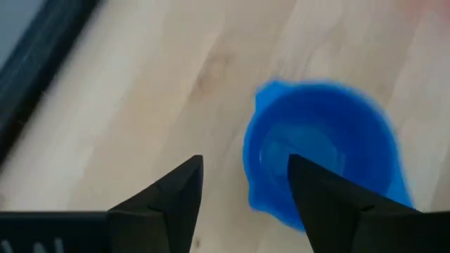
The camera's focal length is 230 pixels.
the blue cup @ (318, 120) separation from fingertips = 7.4 cm
